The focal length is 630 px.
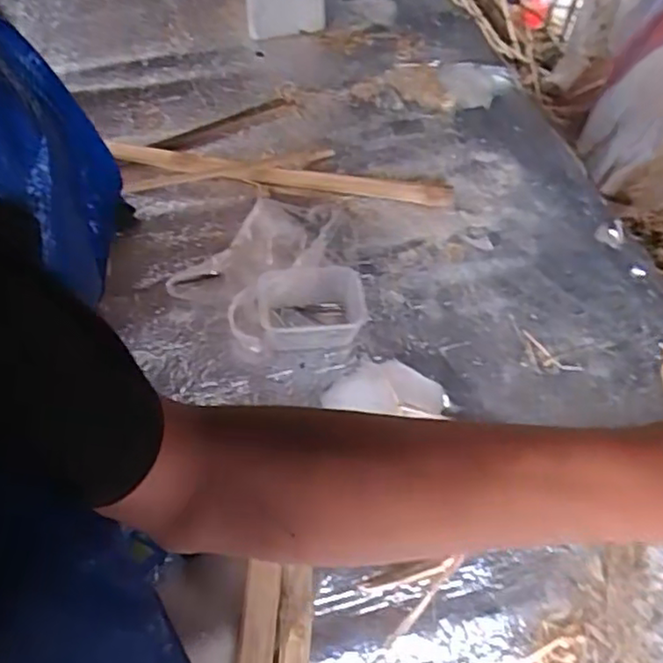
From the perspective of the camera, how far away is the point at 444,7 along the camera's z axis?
97.7 cm

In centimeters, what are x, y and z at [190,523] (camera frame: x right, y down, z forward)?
(-7.0, 9.5, 31.4)

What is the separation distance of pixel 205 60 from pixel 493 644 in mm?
797

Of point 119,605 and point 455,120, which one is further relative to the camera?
point 455,120

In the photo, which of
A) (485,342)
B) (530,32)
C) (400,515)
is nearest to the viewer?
(400,515)

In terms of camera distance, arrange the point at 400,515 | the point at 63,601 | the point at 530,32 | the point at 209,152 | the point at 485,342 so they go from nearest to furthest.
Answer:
the point at 63,601, the point at 400,515, the point at 485,342, the point at 209,152, the point at 530,32

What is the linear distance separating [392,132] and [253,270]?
11.35 inches

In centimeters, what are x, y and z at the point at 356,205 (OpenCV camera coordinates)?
(2.8, -15.3, 75.8)

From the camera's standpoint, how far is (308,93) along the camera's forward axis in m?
0.87

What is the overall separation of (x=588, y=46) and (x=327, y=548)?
4.769ft

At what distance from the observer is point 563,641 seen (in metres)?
0.51

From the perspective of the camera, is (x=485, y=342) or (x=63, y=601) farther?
(x=485, y=342)

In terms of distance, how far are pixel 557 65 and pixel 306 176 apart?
1.07 meters

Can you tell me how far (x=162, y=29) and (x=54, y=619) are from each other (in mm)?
921

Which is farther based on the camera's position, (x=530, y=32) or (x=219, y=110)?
(x=530, y=32)

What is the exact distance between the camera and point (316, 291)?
66.2 cm

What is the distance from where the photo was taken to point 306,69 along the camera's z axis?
0.89 metres

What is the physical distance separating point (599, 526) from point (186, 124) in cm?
74.7

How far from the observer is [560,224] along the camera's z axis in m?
0.74

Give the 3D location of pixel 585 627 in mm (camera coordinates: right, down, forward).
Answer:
(198, 231, 516)

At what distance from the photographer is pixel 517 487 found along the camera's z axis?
240 mm

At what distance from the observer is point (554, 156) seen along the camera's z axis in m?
0.78

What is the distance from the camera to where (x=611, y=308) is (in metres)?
0.68
